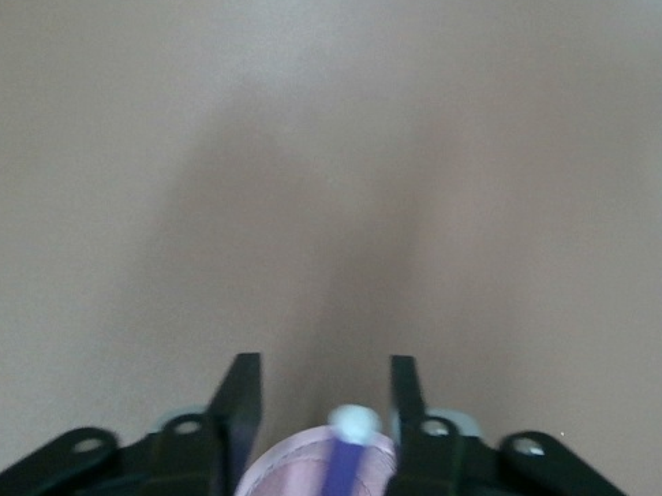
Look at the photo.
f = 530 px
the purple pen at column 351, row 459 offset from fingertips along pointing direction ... 5.1 centimeters
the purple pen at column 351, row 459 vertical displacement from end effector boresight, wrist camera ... Down: 5.7 centimeters
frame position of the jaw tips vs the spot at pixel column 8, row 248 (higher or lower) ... Lower
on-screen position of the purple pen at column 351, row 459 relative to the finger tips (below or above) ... Below
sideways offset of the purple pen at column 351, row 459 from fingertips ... Right: 0.8 centimeters
